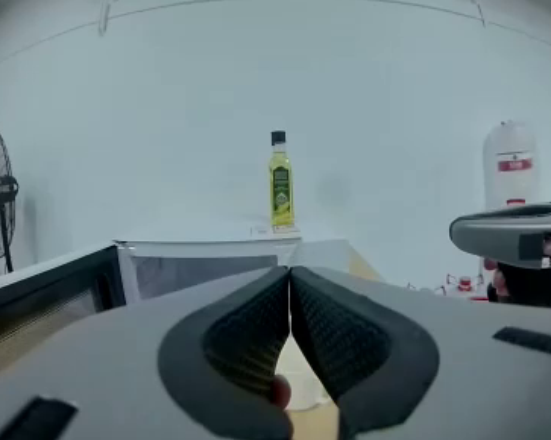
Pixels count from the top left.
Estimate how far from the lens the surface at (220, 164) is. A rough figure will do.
106 cm

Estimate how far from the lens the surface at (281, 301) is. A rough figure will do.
11 cm

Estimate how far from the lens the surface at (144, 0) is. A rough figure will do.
87 cm

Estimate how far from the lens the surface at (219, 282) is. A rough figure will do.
10 cm

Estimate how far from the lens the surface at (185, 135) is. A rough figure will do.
104 cm

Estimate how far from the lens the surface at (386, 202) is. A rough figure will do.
109 cm

